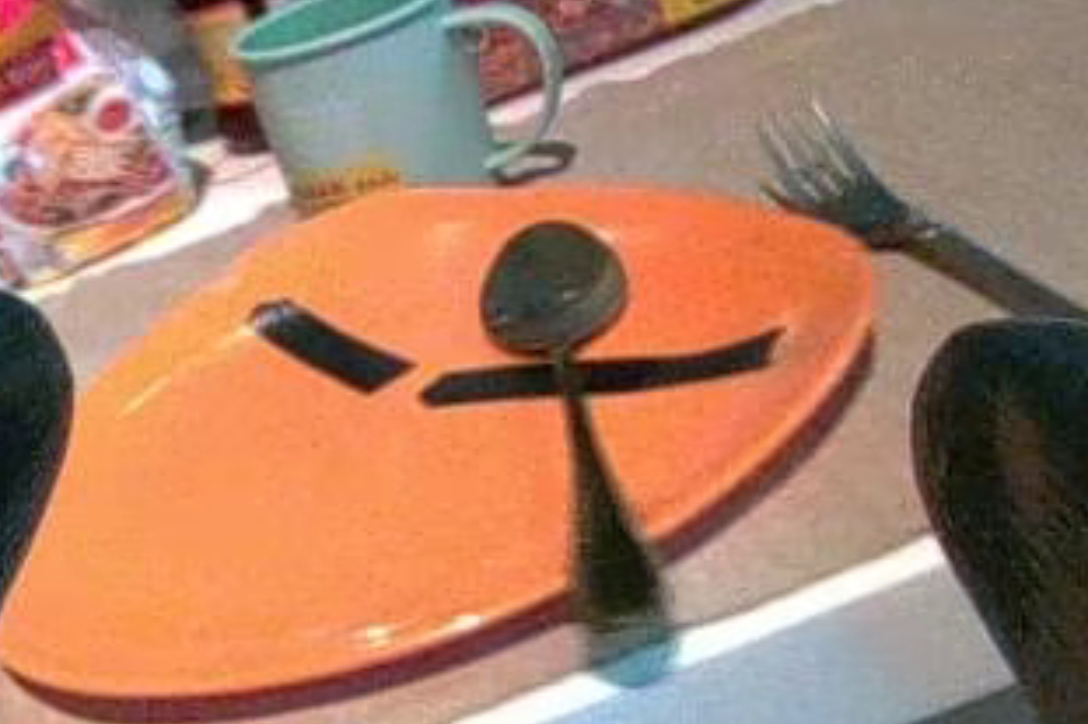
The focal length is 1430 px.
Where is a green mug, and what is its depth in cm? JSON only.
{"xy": [376, 85], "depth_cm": 47.7}
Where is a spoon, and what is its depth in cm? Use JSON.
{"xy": [575, 400], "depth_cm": 35.4}
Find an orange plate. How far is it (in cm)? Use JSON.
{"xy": [439, 438], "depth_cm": 37.4}
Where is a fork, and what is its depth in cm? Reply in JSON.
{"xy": [876, 208], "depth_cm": 40.4}
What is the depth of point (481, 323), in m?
0.42
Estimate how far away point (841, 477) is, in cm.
29.9
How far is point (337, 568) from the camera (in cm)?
33.3
